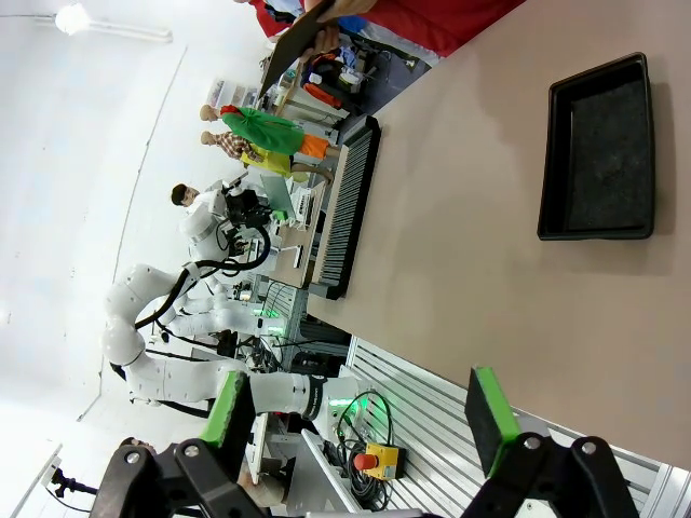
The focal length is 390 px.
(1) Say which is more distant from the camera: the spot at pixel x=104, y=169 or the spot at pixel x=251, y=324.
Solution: the spot at pixel x=104, y=169
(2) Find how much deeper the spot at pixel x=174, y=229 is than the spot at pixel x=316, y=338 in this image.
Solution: 2.66 m
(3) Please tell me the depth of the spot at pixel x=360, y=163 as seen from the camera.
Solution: 1.01 m
